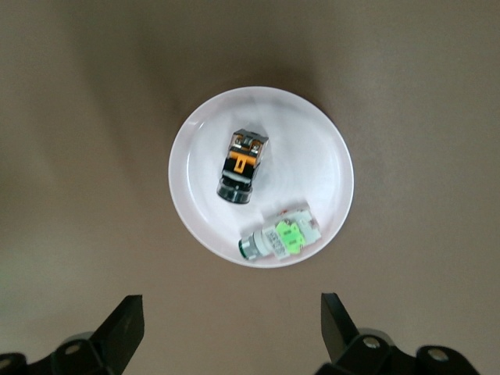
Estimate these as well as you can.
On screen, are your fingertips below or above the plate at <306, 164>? Below.
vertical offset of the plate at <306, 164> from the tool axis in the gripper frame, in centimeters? Up: 6.8 centimeters.
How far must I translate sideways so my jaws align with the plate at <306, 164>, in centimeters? Right: 6.5 centimeters.
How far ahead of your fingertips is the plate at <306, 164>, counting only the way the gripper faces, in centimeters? 13.8 centimeters.
